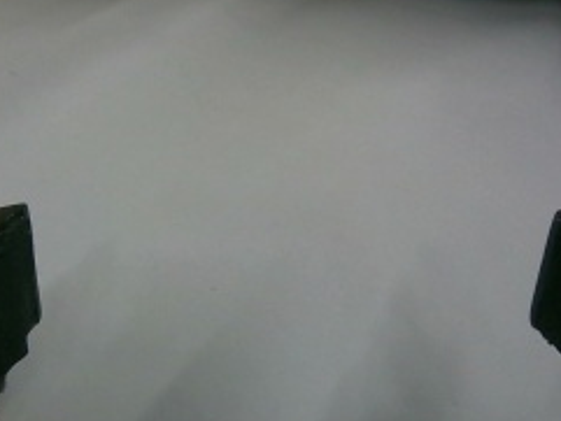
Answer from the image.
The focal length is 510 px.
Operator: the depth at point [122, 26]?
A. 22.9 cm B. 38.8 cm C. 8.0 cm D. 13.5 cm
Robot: A
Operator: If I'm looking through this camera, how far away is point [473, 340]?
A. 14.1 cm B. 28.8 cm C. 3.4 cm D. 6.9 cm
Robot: A
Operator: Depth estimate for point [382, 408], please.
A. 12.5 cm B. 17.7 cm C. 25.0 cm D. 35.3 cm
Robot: A
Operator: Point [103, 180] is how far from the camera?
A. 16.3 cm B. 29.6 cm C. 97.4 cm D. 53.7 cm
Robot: A
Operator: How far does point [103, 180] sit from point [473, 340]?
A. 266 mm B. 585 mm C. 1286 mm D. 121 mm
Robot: D
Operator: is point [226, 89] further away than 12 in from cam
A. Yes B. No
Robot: B
